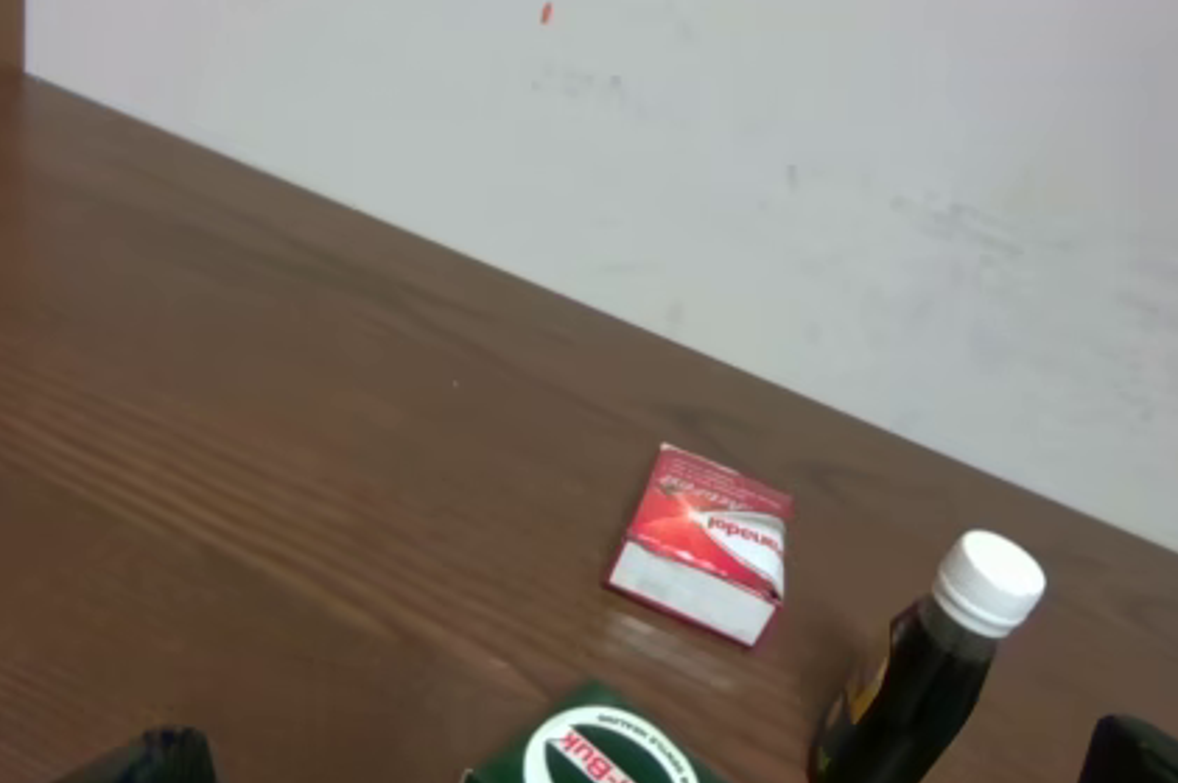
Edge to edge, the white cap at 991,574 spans 29 millimetres.
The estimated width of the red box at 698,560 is 64 millimetres.
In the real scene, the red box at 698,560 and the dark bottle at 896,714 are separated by 100 millimetres, point to point.
